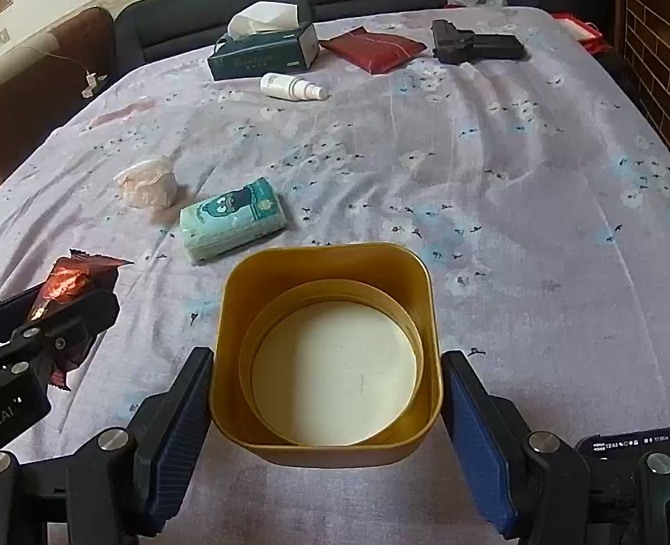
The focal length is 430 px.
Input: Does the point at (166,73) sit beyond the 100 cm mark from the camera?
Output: nope
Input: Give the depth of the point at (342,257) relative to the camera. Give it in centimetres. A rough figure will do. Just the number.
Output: 13
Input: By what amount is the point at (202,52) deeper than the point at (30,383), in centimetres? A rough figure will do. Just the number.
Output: 63
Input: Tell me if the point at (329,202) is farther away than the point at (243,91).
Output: nope
